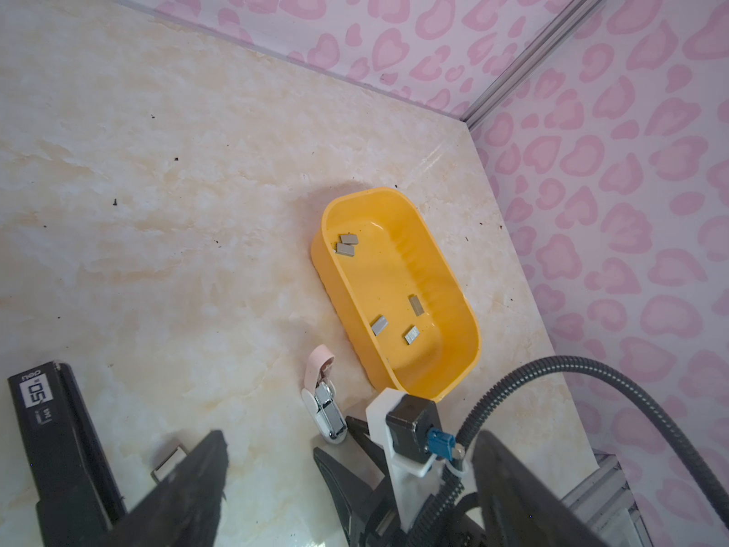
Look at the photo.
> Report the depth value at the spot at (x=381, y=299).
Somewhere near 16.7 in.
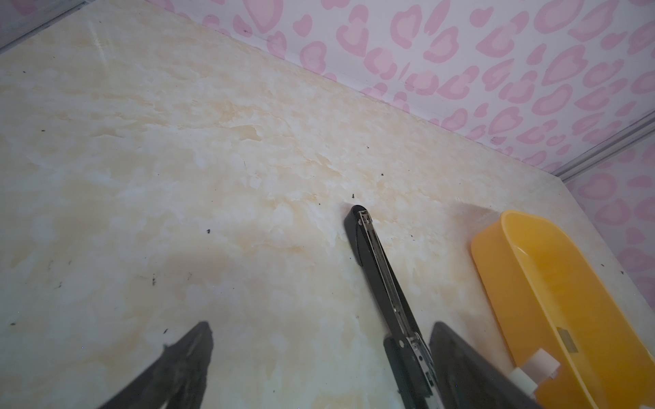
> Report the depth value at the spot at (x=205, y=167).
Somewhere near 10.5 in.
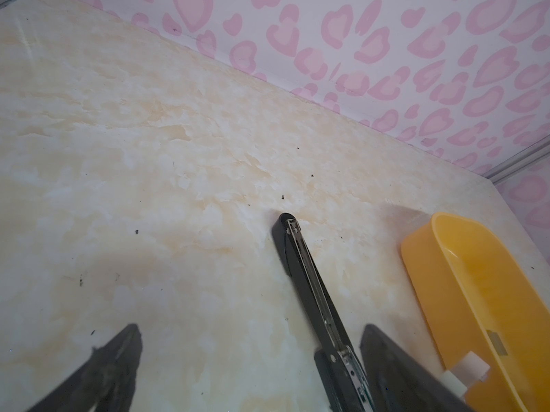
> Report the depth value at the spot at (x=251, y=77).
Somewhere near 18.3 in.
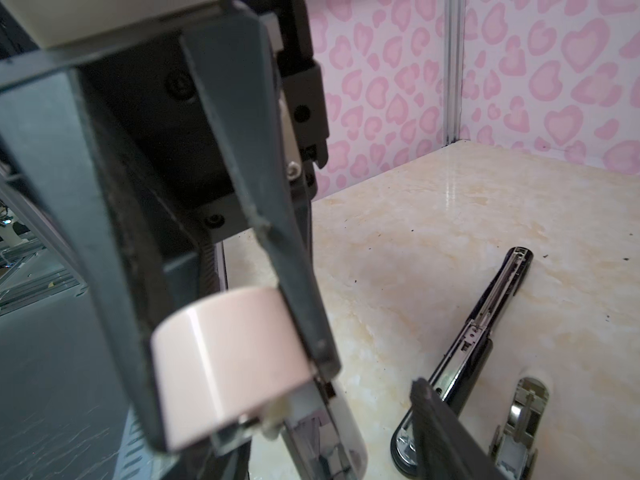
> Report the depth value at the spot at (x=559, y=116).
Somewhere near 21.5 in.
